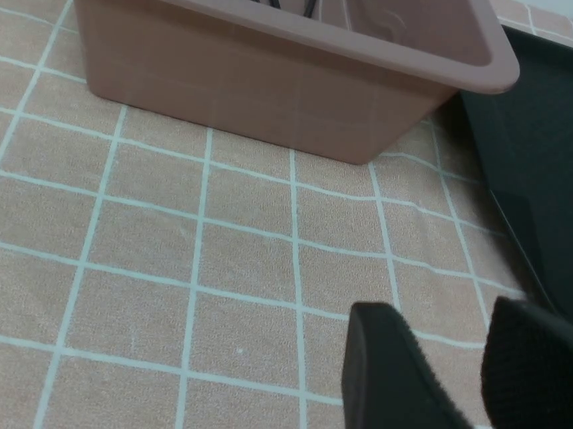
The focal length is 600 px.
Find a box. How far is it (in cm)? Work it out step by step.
Location: (247, 89)
Opposite edges: (84, 57), (515, 57)
Apparent size = 515 - 84 = 431 px
Real size ≈ 19.8 cm
Depth = focal length · real size / apparent size = 600 · 19.8 / 431 = 27.6 cm
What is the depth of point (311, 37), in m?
0.242
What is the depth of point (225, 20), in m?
0.248
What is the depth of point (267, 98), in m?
0.286
